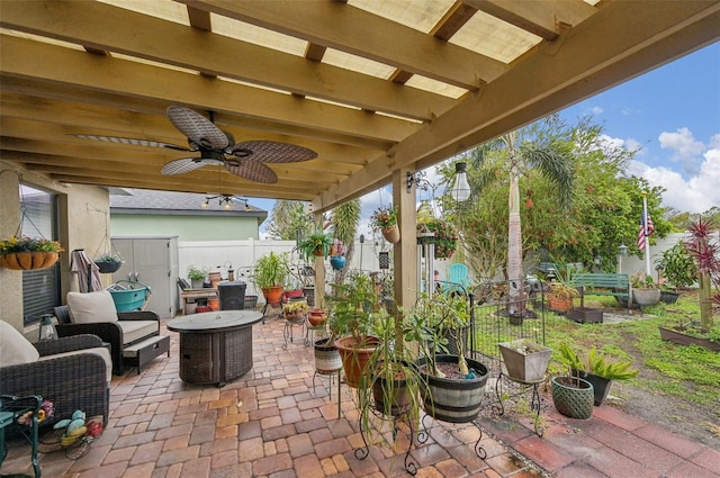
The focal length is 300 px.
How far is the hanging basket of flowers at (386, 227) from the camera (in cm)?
273.6
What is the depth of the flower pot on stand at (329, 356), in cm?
261.5
